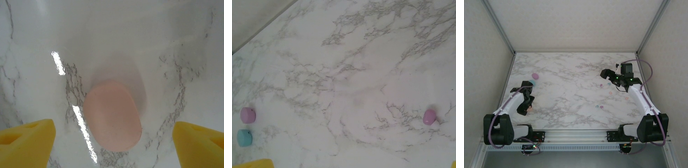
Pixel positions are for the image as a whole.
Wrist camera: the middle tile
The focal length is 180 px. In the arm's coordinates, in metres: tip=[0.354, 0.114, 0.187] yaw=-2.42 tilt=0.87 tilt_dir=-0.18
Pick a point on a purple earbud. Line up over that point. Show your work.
Purple earbud: at (429, 117)
Spot straight below the gripper: (441, 147)
Gap right in the image ~ -0.009 m
Gap up in the image ~ 0.038 m
Image right, in the arm's axes = (cos(yaw), sin(yaw)) = (cos(-2.42), sin(-2.42)) = (-0.751, -0.661)
Image up, in the arm's axes = (-sin(yaw), cos(yaw)) = (0.661, -0.751)
Move = gap right * image right + gap up * image up = -0.009 * (-0.751, -0.661) + 0.038 * (0.661, -0.751) = (0.032, -0.023) m
Goal = tip + move = (0.354, 0.114) + (0.032, -0.023) = (0.386, 0.091) m
Length of the move = sqrt(0.032**2 + (-0.023)**2) = 0.039 m
Lined up before the move (within 0.02 m)? 0.039 >= 0.02, so no
